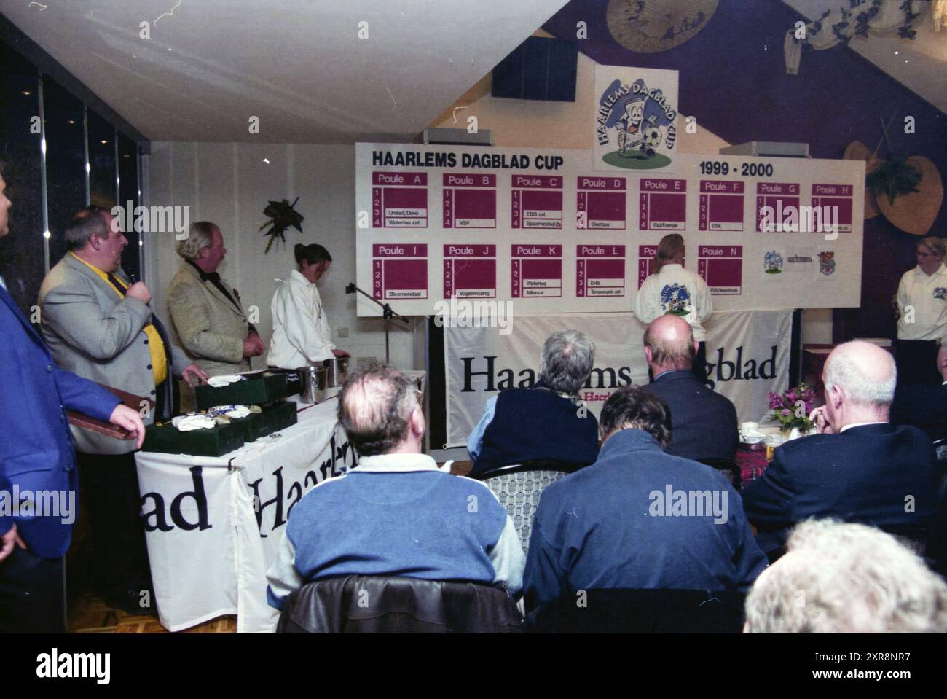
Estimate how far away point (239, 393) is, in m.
2.570
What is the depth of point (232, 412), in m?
2.400
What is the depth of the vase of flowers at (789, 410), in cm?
253.3
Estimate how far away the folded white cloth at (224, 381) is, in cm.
261.7
